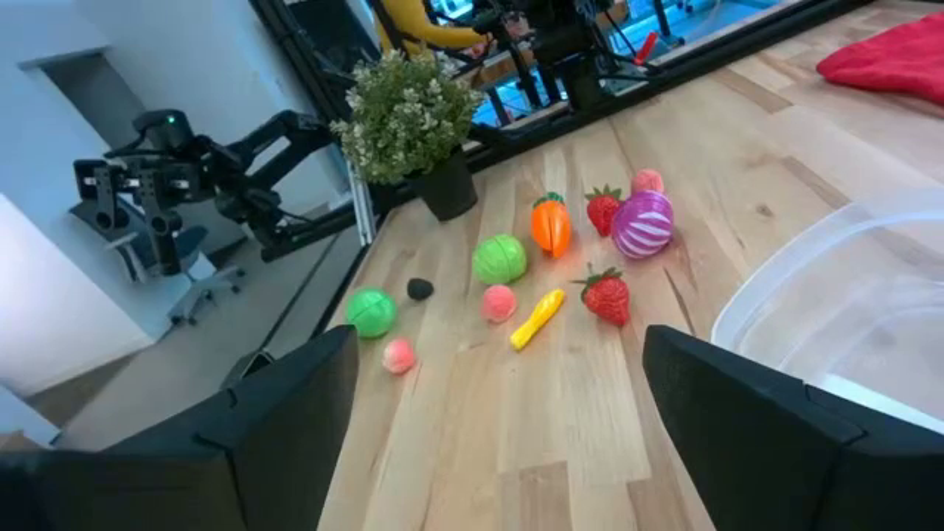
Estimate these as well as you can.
If the gripper needs to retreat from the magenta striped ball, does it go right or left from the camera's viewpoint? Return JSON.

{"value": "left"}

From the camera's view, if a tape measure were pulled out from the magenta striped ball to reach the gripper, which way would it extend, left or right? Return JSON.

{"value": "left"}

